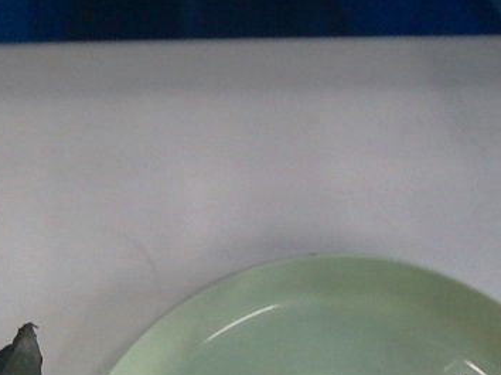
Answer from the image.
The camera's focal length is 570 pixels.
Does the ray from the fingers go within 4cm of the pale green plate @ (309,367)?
no
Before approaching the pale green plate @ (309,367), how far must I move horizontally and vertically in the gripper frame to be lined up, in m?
0.022 to the right, 0.064 down
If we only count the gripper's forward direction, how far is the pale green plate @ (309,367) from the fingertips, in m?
0.068
